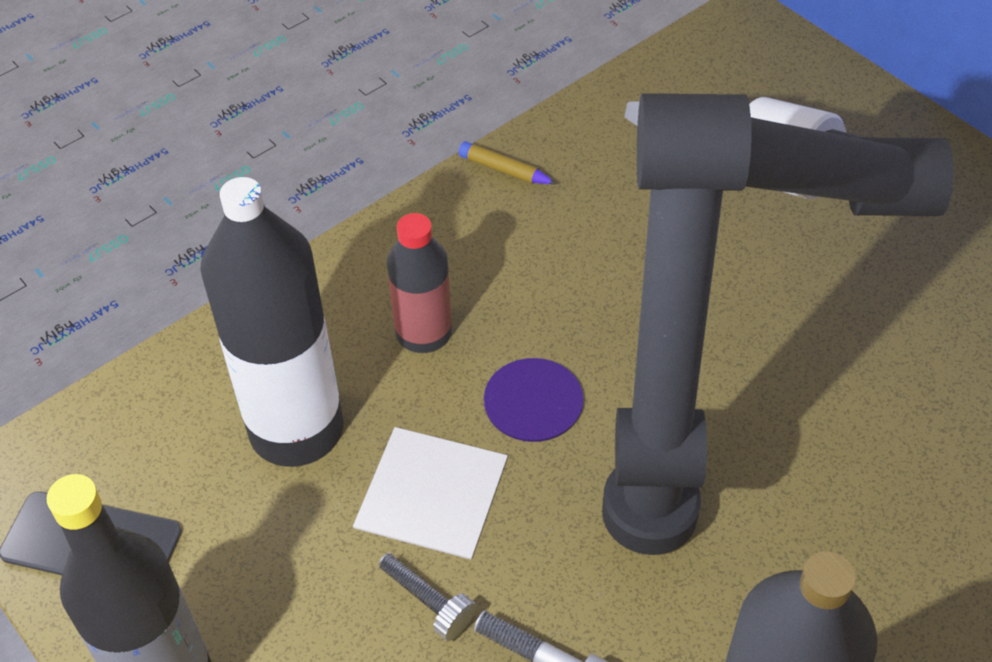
**Measured from the camera, is the marker at pixel [503, 163] farther than the bolt at pixel [523, 641]? (Y/N)**
Y.

**Estimate how far from the lens the bottle at pixel [272, 329] is. Tell me briefly.**
Depth: 1057 mm.

**What distance is point [718, 576] from the camera at? Tell me briefly.**
The depth is 1140 mm.

**Distance, the bolt at pixel [523, 641] to point [549, 361]? Tell me briefly.**
Just about 297 mm.

